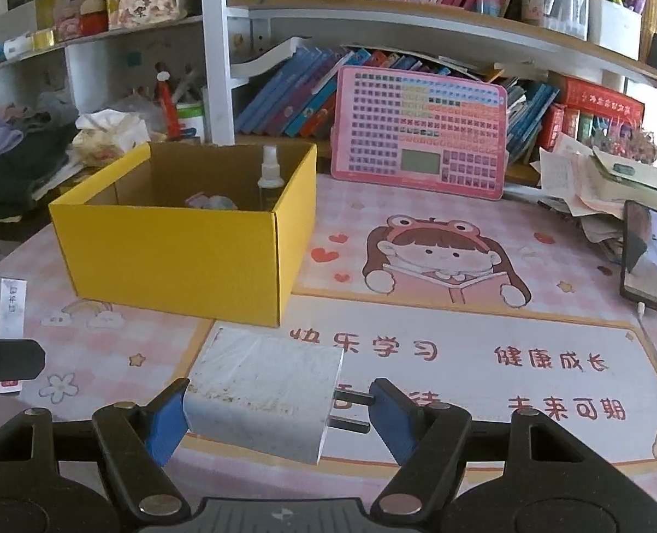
1. depth of point [509, 267]
50.0 centimetres
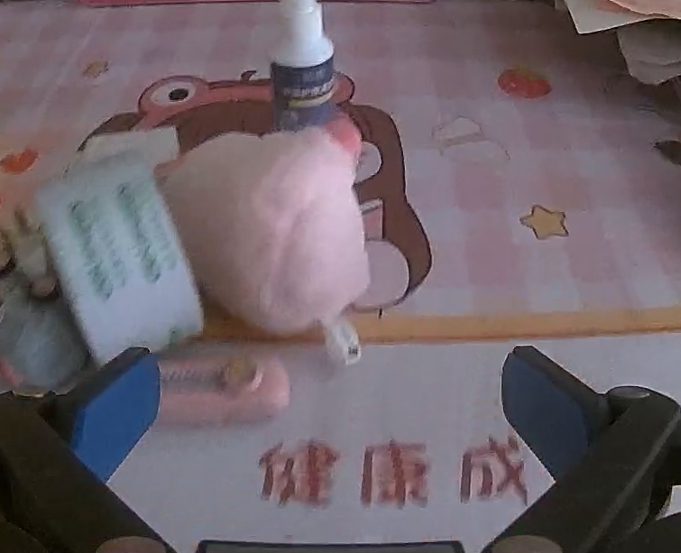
2. depth of point [156, 299]
23.9 centimetres
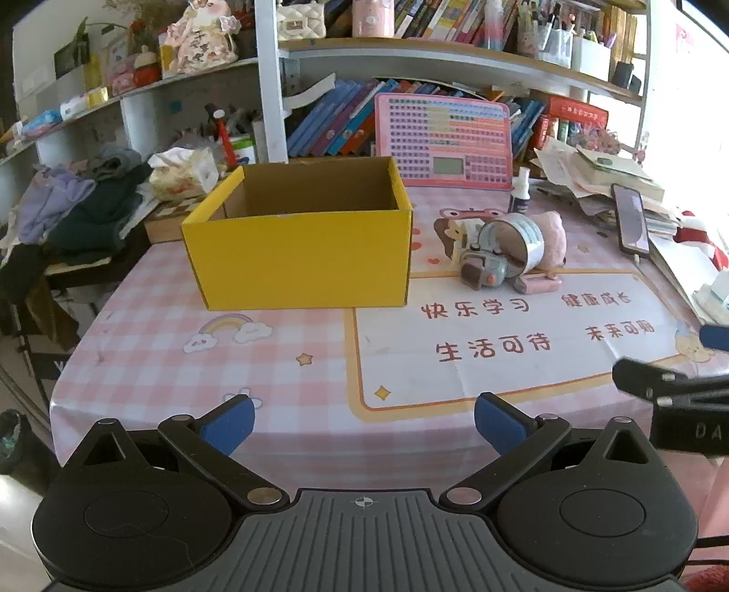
3. depth of point [443, 409]
28.4 centimetres
